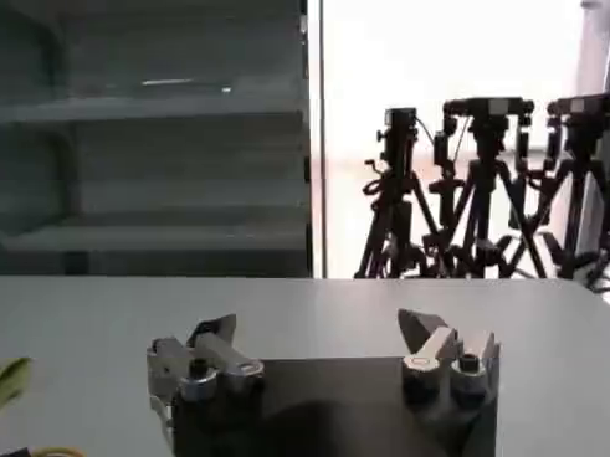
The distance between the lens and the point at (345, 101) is 152.1 cm.
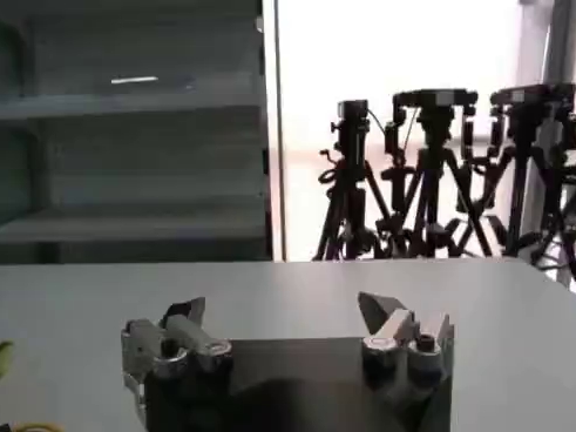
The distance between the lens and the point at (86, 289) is 54.0 cm.
